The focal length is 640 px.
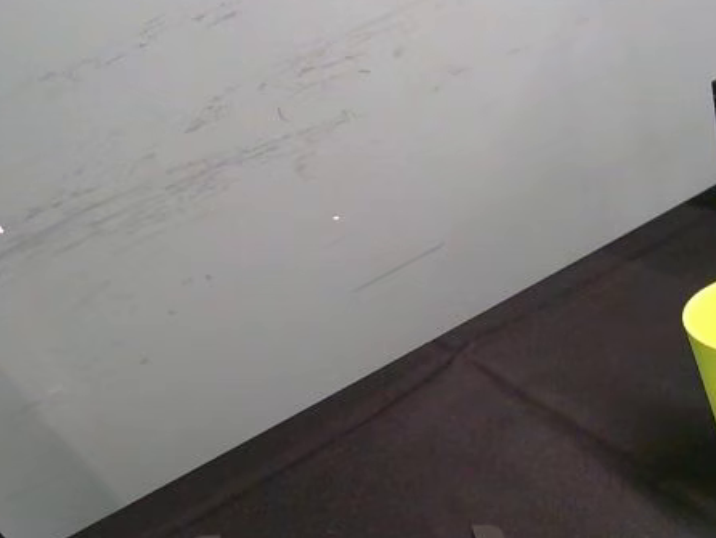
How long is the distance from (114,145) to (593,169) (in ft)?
1.952

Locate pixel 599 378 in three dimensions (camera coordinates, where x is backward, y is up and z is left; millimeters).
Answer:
(-391, -67, -147)

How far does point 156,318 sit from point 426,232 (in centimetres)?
33.0

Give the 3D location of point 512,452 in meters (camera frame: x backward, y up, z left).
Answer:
(-0.362, -0.105, -0.088)

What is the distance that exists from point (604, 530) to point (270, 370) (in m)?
0.502

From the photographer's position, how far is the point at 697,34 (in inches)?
34.36

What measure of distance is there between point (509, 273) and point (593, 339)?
1.355 feet

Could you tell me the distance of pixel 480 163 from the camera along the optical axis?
0.788 m

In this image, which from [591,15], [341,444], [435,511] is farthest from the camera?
[591,15]

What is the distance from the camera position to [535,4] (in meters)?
0.769

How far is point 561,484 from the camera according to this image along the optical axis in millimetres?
324

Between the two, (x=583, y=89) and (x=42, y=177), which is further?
(x=583, y=89)

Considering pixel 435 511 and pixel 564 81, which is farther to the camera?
pixel 564 81

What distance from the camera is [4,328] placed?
620 mm

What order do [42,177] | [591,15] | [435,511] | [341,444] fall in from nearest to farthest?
1. [435,511]
2. [341,444]
3. [42,177]
4. [591,15]

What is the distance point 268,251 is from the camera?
708mm

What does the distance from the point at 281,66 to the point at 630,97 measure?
0.468 m

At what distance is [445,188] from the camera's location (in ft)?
2.548

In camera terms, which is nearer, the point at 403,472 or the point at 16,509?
the point at 403,472

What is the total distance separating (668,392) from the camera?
0.352 m

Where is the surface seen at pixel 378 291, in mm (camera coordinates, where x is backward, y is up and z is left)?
(-771, -28, -23)

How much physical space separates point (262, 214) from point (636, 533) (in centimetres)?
50.7

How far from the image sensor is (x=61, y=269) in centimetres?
62.8
